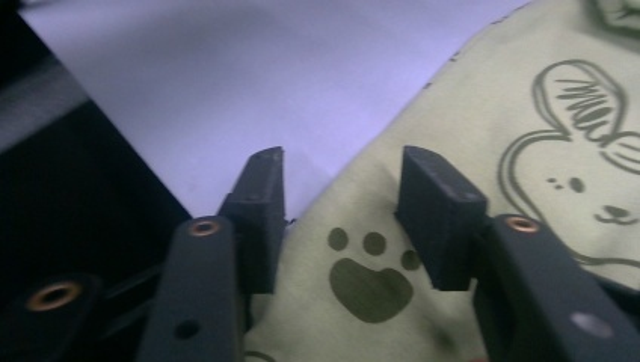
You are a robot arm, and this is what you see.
The point at (269, 56) is how far from the camera?
about 6.0 inches
How far apart are the point at (269, 56) and the point at (344, 136) in real space, point to point?
about 2.3 inches
How far is the point at (604, 214) located from the point at (634, 204)?
about 0.4 inches
Is the point at (344, 136) nearer the camera than the point at (283, 260), or is it the reverse?
the point at (283, 260)
Range to the point at (634, 204)?
about 4.0 inches
